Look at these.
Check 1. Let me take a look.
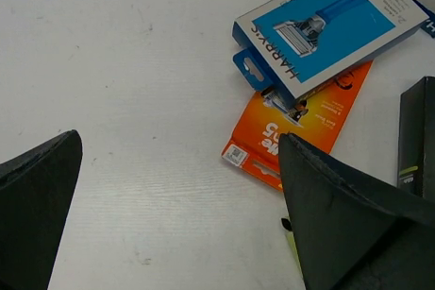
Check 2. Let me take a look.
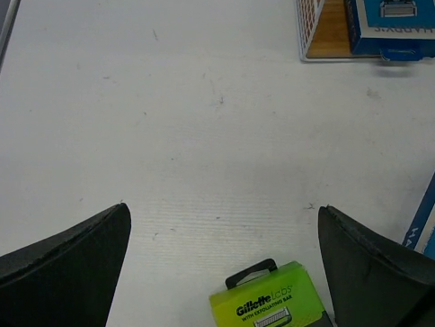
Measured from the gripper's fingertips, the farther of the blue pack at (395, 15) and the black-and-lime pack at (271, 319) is the blue pack.
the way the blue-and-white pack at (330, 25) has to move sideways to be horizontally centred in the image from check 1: left.
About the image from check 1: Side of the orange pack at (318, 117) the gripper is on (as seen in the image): left
